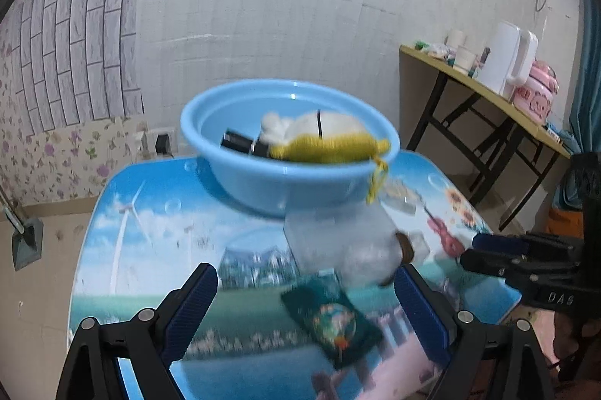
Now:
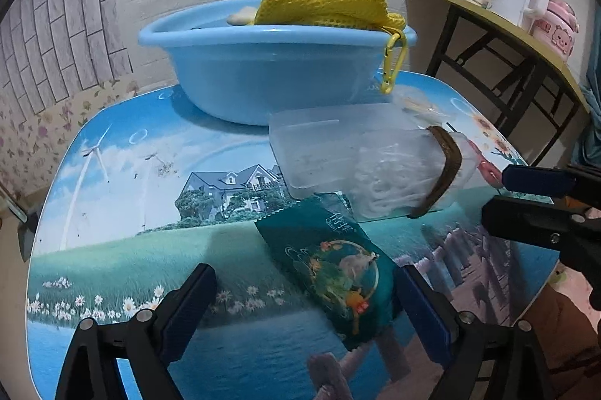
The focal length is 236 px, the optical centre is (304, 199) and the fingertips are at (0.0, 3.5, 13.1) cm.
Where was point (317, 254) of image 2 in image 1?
[318, 313]
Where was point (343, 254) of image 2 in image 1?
[334, 313]
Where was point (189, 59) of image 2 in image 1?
[225, 168]
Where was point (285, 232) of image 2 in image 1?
[297, 298]
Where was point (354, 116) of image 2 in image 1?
[346, 216]
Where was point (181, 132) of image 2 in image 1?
[212, 209]
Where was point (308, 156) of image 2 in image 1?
[314, 251]
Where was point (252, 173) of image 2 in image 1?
[271, 254]
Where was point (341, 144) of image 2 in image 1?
[336, 240]
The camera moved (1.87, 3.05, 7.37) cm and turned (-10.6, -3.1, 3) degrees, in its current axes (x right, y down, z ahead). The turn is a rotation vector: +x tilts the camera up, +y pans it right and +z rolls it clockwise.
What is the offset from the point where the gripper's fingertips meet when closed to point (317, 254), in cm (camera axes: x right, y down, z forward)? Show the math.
Match in image 1: (318, 313)
Lens distortion: too large to triangulate
Depth by eye ≈ 11.9 cm
Right of the camera = (x - centre x) * depth / focal length = (317 - 304) * 11.9 / 236 = 0.7 cm
Down from the camera = (y - centre y) * depth / focal length = (254 - 199) * 11.9 / 236 = 2.8 cm
Offset = (right, down, depth) - fingertips = (0.7, 2.8, 11.9) - (0.0, 3.5, 13.1) = (0.7, -0.7, -1.2) cm
Between the fingers? yes
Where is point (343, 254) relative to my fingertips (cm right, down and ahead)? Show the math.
Match in image 1: (334, 313)
Lens distortion: small
With the camera's turn undone = (334, 313) rotated by (10.6, 3.1, -3) degrees = (349, 262)
Disparity in y = 262 - 254 = 8 px, too small to triangulate
Depth by eye ≈ 12.0 cm
Right of the camera = (x - centre x) * depth / focal length = (343 - 304) * 12.0 / 236 = 2.0 cm
Down from the camera = (y - centre y) * depth / focal length = (254 - 199) * 12.0 / 236 = 2.8 cm
Offset = (right, down, depth) - fingertips = (2.0, 2.8, 12.0) - (0.0, 3.5, 13.1) = (2.0, -0.7, -1.1) cm
Between the fingers? maybe
